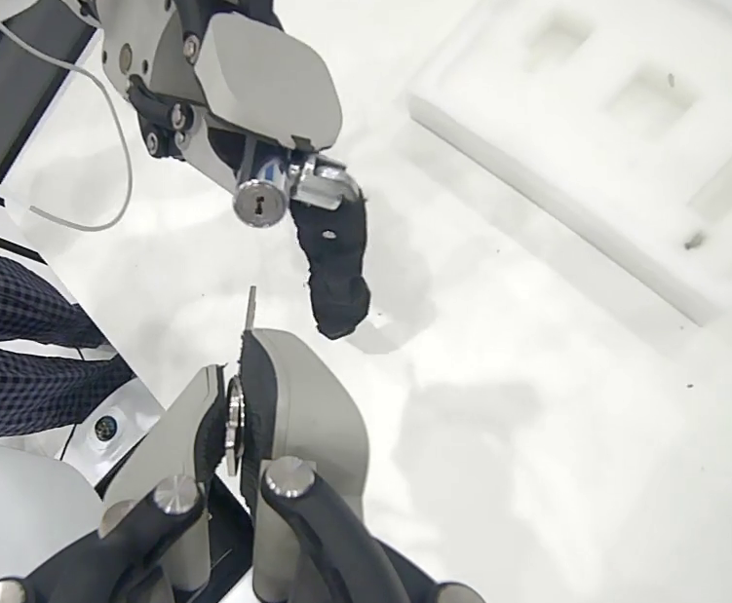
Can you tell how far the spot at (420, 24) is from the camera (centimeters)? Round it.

Approximately 52 centimeters.

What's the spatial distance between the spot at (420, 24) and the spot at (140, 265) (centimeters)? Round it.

~39 centimeters

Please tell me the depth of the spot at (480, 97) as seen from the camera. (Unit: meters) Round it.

I'd estimate 0.45 meters.

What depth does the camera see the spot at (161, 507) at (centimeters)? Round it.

Maybe 7 centimeters.

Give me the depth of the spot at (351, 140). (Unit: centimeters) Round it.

Approximately 50 centimeters.

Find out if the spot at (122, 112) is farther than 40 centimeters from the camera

yes

